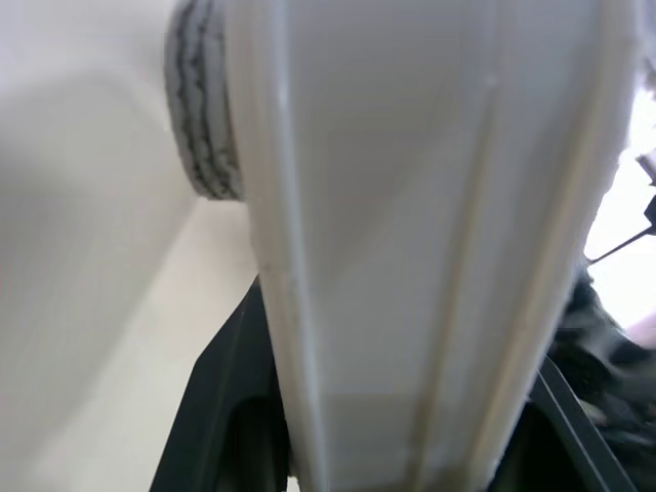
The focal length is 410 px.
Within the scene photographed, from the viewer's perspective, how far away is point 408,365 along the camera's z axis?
2.18 inches

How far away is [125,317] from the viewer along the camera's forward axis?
147 mm

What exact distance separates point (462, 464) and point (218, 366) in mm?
39

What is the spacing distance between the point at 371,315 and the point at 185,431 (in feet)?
0.101

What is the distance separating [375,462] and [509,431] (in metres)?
0.020

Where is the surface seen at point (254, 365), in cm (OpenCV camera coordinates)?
(-1.1, 1.8, 6.2)

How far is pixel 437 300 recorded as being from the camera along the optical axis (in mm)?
54

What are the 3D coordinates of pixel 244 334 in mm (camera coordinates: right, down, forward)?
(-14, 14, 66)

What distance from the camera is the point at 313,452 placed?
6.0 centimetres

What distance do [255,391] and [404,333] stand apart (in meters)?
0.023

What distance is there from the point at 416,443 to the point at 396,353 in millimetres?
15

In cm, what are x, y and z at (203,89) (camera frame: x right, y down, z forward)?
(-1.8, -2.3, 5.8)

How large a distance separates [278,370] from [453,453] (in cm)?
2.8

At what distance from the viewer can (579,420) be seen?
6.0cm

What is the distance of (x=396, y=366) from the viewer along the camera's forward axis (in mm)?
55

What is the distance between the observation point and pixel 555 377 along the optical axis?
6.4cm

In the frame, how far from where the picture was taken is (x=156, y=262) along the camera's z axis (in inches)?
6.62

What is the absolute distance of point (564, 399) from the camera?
0.061 metres
